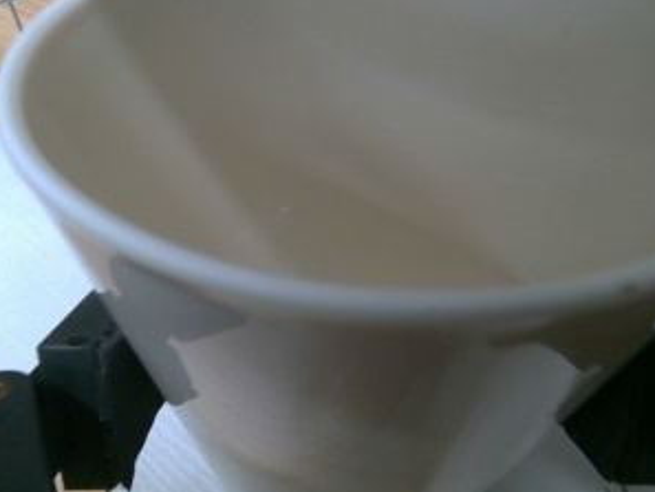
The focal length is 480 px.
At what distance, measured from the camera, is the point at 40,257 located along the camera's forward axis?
0.161 meters

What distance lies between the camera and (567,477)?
12.3cm

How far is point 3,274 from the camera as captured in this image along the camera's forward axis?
0.155 meters

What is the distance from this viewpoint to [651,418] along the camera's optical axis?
0.245 ft

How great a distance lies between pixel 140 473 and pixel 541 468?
10.1cm

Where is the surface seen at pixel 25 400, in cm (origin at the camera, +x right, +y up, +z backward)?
(-4.0, -2.0, -6.1)

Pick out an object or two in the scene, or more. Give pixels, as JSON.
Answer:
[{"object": "white paper cup", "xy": [387, 199]}]

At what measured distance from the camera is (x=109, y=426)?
6.8cm

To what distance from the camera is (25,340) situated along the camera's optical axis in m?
0.139

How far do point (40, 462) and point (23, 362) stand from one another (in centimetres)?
10.1

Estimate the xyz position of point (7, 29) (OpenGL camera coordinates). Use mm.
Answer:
(-220, 149, -315)

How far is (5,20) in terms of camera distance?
1.059ft

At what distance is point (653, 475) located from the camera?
0.078m
